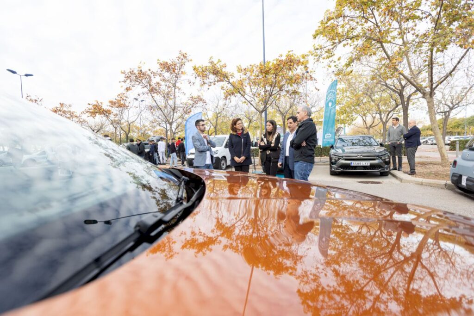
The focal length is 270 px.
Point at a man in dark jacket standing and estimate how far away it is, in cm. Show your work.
Location: (303, 143)
Opposite edges: (302, 179), (305, 105)
Span in pixels = √((305 − 302)² + (179 − 105)²) = 74 px
Physical span ≈ 130.4 cm
Depth = focal length × physical span ÷ span in pixels = 270 × 130.4 ÷ 74 = 475.8 cm
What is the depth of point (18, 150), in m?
1.883
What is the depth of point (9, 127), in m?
1.873
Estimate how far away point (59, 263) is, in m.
1.538
